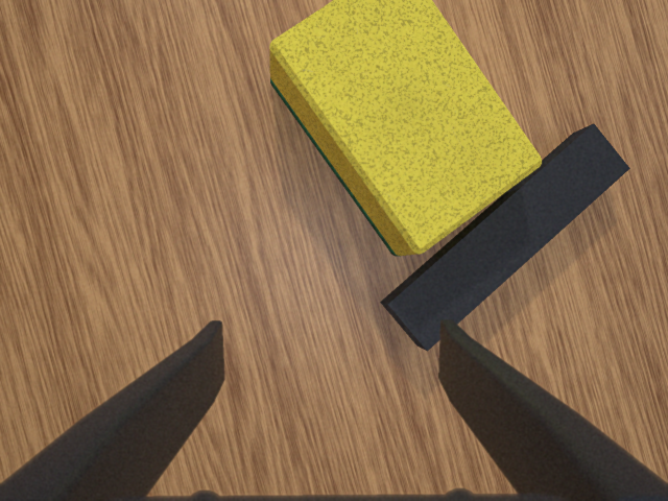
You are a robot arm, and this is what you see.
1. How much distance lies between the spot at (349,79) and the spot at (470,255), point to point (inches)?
Approx. 3.3 inches
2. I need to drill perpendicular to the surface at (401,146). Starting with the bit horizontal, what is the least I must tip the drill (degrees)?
Approx. 90 degrees
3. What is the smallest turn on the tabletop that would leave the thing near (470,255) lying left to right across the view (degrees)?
Approx. 40 degrees
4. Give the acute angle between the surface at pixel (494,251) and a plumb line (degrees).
Approx. 90 degrees
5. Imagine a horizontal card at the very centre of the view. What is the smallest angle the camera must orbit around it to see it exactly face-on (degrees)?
Approx. 7 degrees
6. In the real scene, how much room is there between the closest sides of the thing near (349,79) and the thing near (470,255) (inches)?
Approx. 0.2 inches
